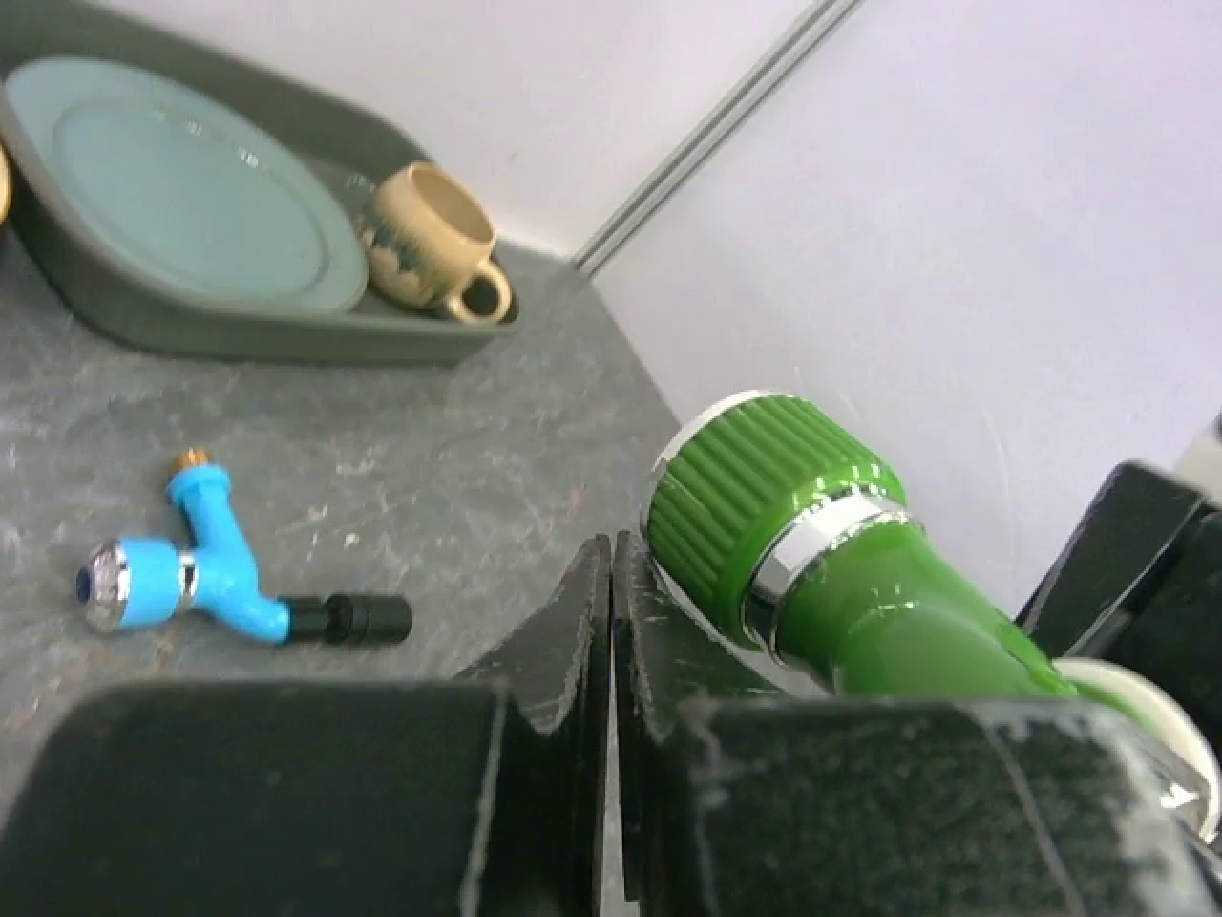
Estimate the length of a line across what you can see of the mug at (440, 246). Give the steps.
Physical span ≈ 10.5 cm
Opposite edges: (369, 266), (494, 231)
Span in the image = √((494 − 369)² + (266 − 231)²) = 130 px
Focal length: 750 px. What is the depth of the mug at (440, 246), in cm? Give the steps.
Distance = focal length × physical span / span in the image = 750 × 10.5 / 130 = 60.6 cm
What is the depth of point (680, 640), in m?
0.09
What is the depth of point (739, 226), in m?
0.89
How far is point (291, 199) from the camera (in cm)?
55.1
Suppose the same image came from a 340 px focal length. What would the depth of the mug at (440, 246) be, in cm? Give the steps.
Distance = focal length × physical span / span in the image = 340 × 10.5 / 130 = 27.5 cm
